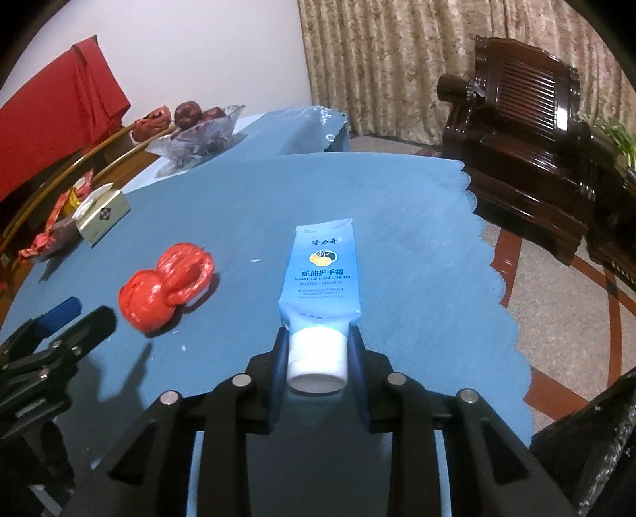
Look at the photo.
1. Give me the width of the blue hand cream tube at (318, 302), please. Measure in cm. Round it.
4 cm
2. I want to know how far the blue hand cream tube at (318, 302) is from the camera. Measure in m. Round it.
0.13 m
